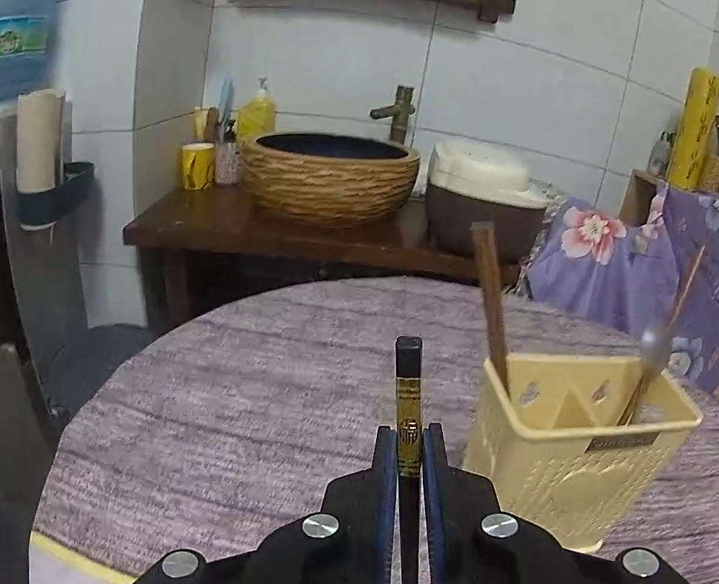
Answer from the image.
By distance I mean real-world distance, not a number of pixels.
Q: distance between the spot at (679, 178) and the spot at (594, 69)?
15.6 in
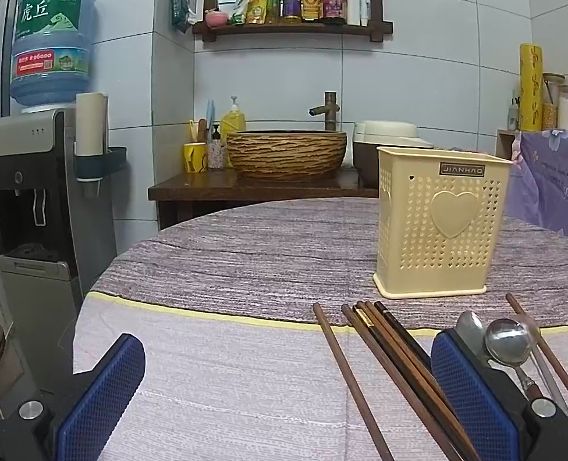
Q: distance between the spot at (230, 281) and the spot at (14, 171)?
31.6 in
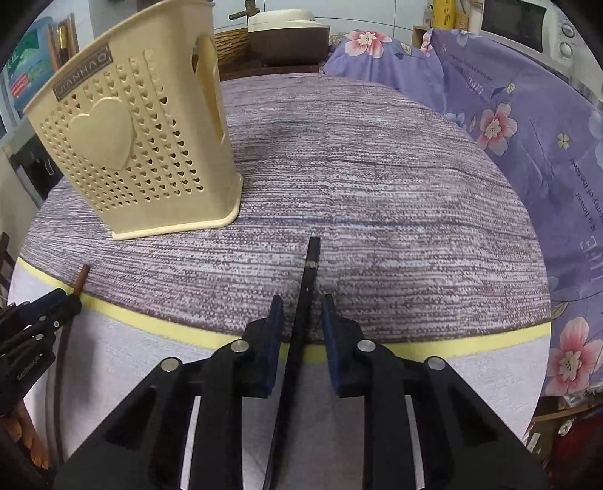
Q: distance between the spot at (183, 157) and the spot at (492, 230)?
9.4 in
